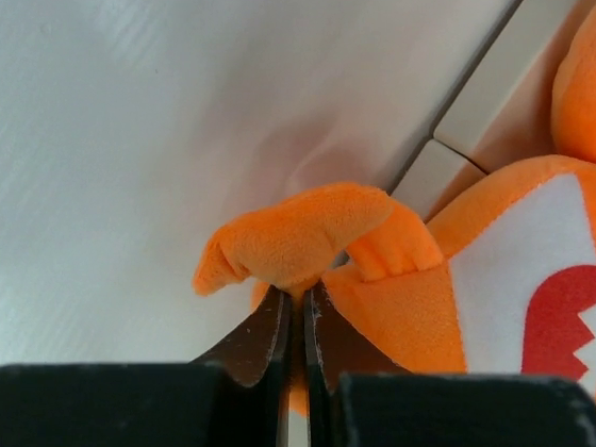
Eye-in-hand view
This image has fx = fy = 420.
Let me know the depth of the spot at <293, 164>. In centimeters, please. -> 16 cm.
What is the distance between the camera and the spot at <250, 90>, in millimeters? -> 137 mm.
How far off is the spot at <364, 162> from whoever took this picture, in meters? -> 0.18 m.
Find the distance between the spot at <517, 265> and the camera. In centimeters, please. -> 15 cm.
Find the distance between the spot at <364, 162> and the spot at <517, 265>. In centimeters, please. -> 7 cm.
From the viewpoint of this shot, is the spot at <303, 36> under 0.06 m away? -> No.
